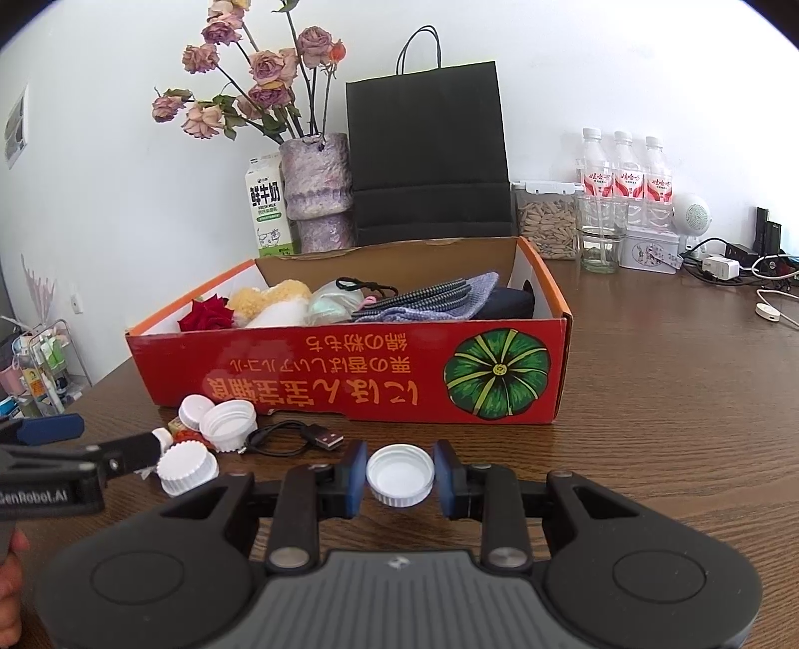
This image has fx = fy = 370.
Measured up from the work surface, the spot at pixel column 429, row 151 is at 7 in.
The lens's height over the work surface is 6 in.
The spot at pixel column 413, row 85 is 12 in above the work surface.
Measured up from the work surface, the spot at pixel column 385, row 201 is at 4 in.
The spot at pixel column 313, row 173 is 7 in above the work surface.
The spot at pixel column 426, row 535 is 0 in above the work surface.
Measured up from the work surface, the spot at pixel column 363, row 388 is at 1 in.
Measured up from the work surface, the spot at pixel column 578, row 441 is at 0 in.
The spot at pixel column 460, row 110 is 10 in above the work surface.
